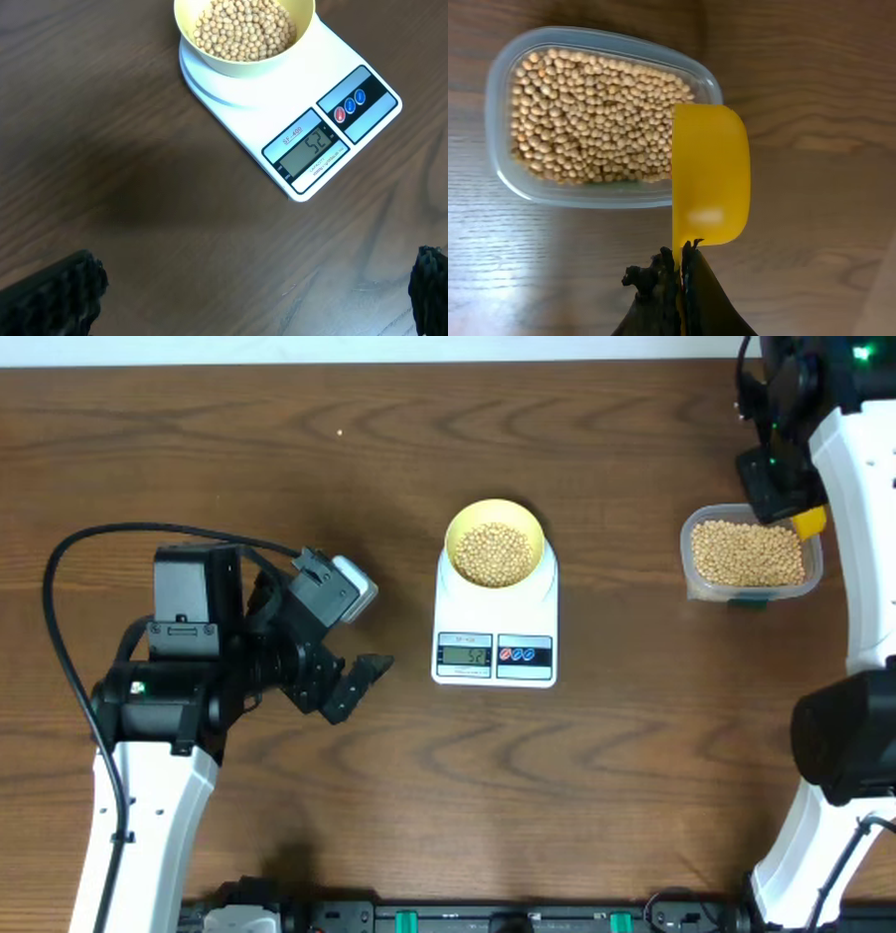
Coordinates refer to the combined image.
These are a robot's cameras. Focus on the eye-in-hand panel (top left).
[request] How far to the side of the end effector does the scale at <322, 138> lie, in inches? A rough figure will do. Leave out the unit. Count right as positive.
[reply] +2
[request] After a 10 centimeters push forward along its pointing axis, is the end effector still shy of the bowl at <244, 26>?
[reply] yes
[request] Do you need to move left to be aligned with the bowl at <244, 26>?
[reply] yes
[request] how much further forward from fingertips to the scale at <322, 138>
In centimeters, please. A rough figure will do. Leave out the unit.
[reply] 21
